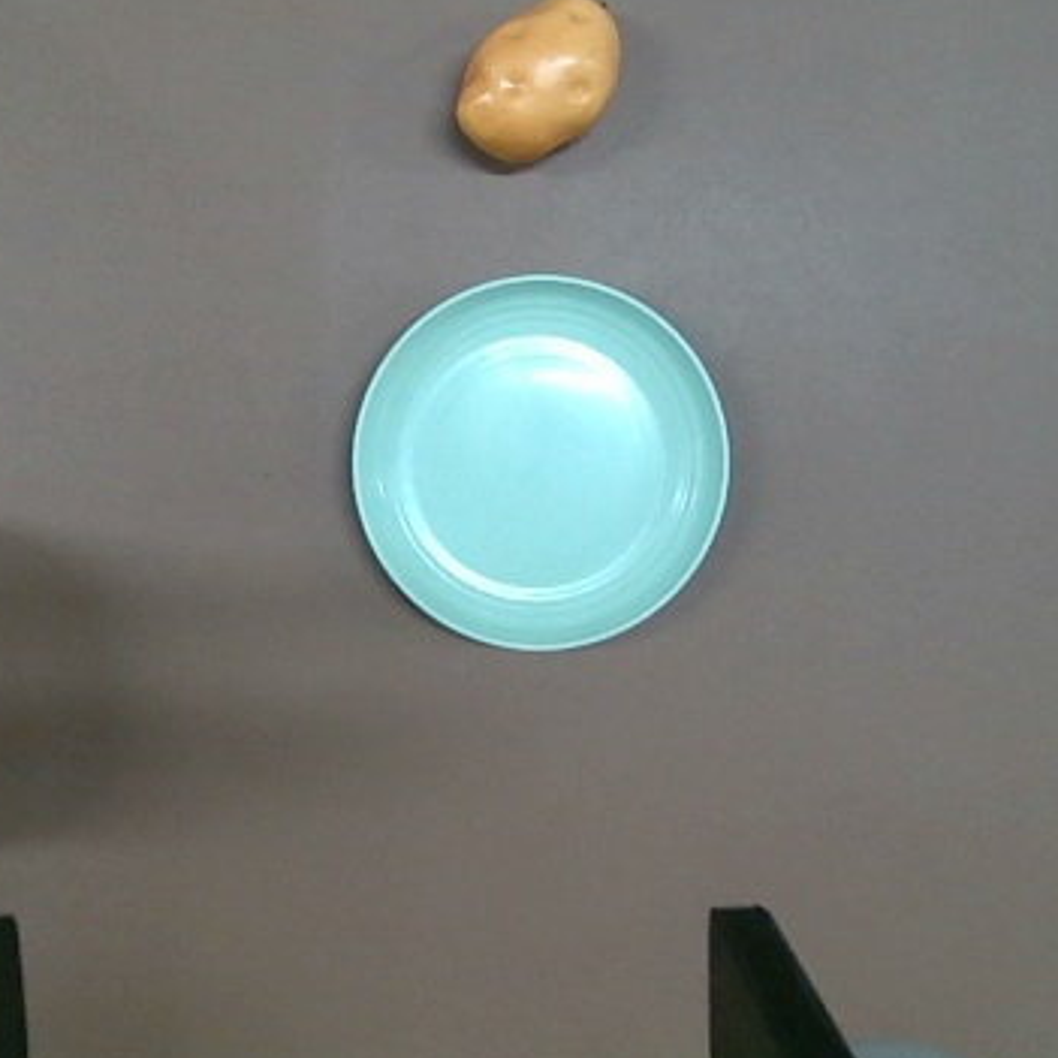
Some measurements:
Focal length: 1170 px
Disregarding distance from the camera, which is smaller: the potato or the mint-green plate at [541, 465]? Answer: The potato
The mint-green plate at [541, 465] stays where it is. Does the potato need to move up or down in the image to get there? Answer: Down
